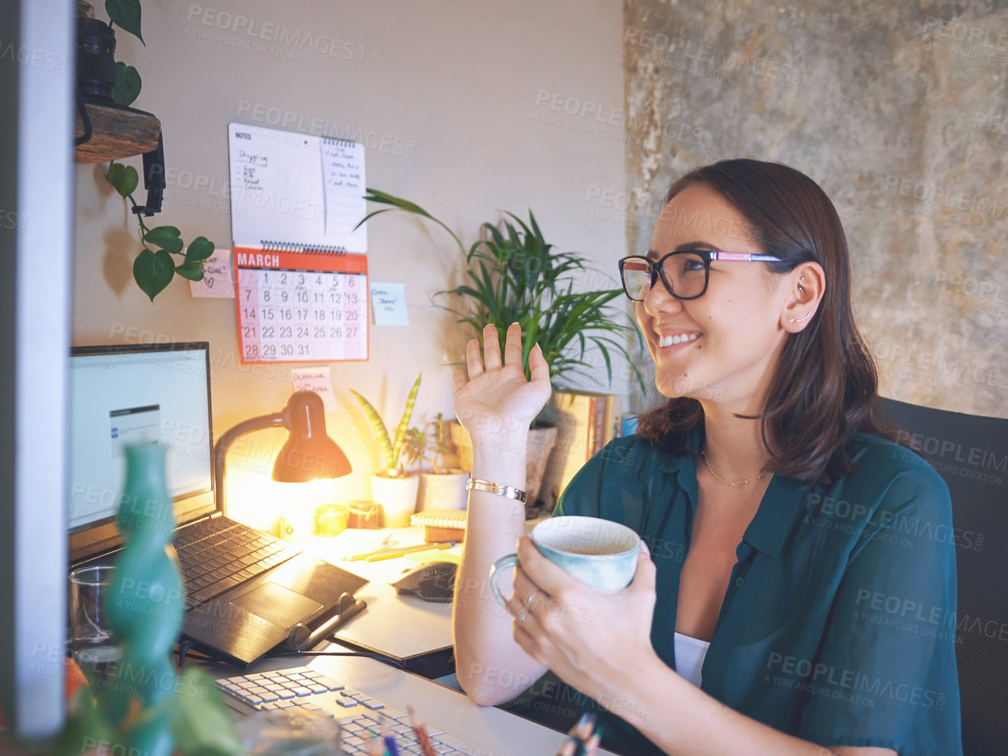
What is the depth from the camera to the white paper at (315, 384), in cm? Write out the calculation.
Edge pixels: (293, 388), (332, 388)
Real span parallel to the image plane ≈ 9.6 cm
Span in the image = 332 - 293 = 39 px
Focal length ≈ 820 px
Depth = focal length · real span / span in the image = 820 · 9.6 / 39 = 201.8 cm
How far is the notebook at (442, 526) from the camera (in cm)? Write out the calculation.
Edge pixels: (411, 522), (466, 522)
Real span parallel to the image plane ≈ 12.9 cm
Span in the image = 466 - 411 = 55 px
Depth = focal length · real span / span in the image = 820 · 12.9 / 55 = 192.3 cm
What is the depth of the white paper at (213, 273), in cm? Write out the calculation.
Edge pixels: (216, 249), (216, 298)
Real span parallel to the image plane ≈ 10.6 cm
Span in the image = 298 - 249 = 49 px
Depth = focal length · real span / span in the image = 820 · 10.6 / 49 = 177.4 cm
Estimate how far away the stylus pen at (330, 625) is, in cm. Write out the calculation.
Edge pixels: (292, 648), (359, 599)
Real span parallel to the image plane ≈ 13.2 cm
Span in the image = √((359 - 292)² + (648 - 599)²) = 83 px
Depth = focal length · real span / span in the image = 820 · 13.2 / 83 = 130.4 cm
